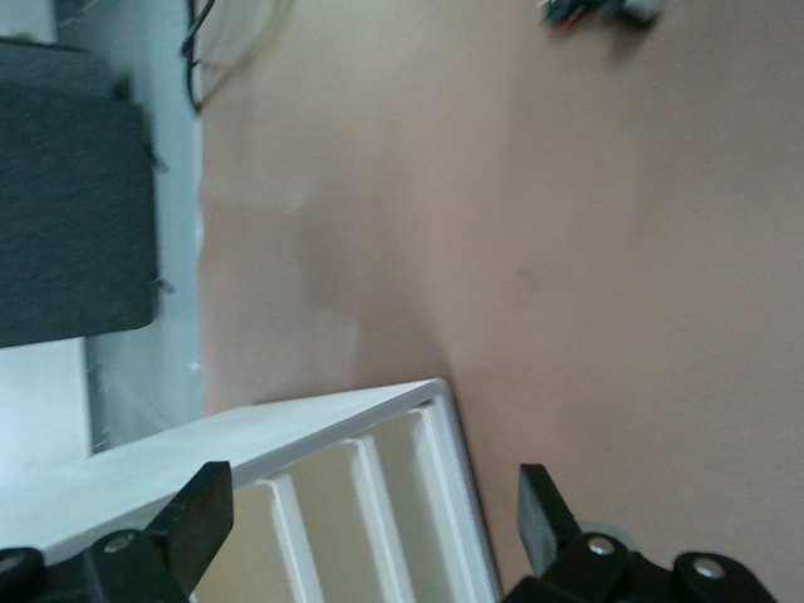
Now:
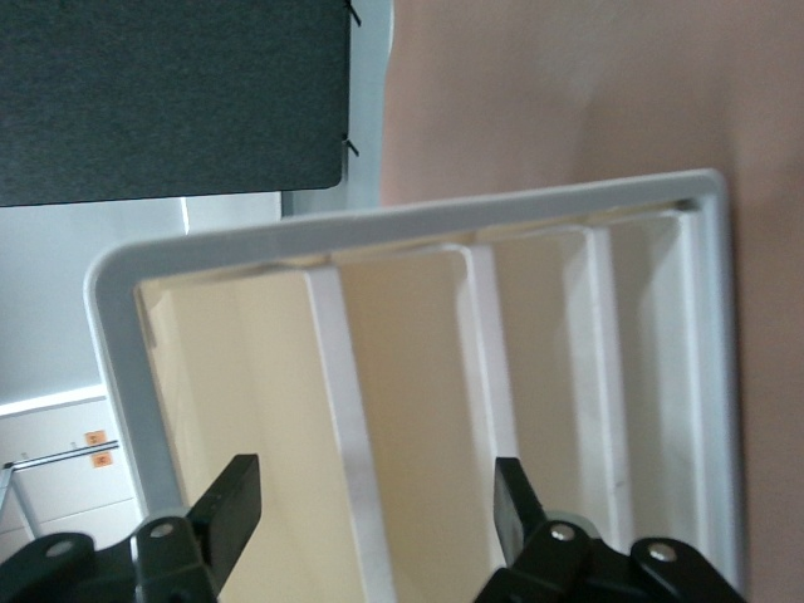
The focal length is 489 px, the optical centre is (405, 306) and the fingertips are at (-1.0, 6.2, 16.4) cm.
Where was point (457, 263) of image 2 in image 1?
[267, 492]
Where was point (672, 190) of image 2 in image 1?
[412, 399]
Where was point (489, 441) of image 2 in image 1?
out of view
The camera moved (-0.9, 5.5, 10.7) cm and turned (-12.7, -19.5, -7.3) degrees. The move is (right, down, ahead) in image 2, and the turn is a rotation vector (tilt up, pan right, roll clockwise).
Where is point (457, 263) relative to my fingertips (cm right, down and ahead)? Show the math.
In image 1: (267, 492)
Lens distortion: small
Corrected for the turn = (267, 492) rotated by (12.7, 19.5, 7.3) degrees = (426, 363)
Disparity in y = 363 - 263 = 100 px
Pixels from centre = 363 - 306 = 57 px
Depth = (focal length × move down - pixels from centre × move ahead) / disparity = (489 × 5.5 - 57 × 10.7) / 100 = (2689.5 - 609.9) / 100 = 2079.6 / 100 = 20.8 cm
Right of the camera = (x - centre x) × depth / focal length = (457 - 405) × 20.8 / 489 = 2.2 cm
Down from the camera = (y - centre y) × depth / focal length = (263 - 306) × 20.8 / 489 = -1.8 cm
From the fingertips = (right, down, depth) - fingertips = (2.2, -1.8, 20.8) - (-1.0, 6.2, 16.4) = (3.2, -8.0, 4.4) cm
Between the fingers? no
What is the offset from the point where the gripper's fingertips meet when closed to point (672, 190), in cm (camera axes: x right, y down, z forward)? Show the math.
In image 1: (412, 399)
Lens distortion: small
Corrected for the turn = (412, 399) rotated by (12.7, 19.5, 7.3) degrees = (579, 302)
Disparity in y = 302 - 190 = 112 px
Pixels from centre = 302 - 306 = -4 px
Depth = (focal length × move down - pixels from centre × move ahead) / disparity = (489 × 5.5 - (-4) × 10.7) / 112 = (2689.5 - (-42.8)) / 112 = 2732.3 / 112 = 24.4 cm
Right of the camera ≈ 13.5 cm
Down from the camera ≈ -5.9 cm
From the fingertips = (right, down, depth) - fingertips = (13.5, -5.9, 24.4) - (-1.0, 6.2, 16.4) = (14.5, -12.1, 8.0) cm
Between the fingers? no
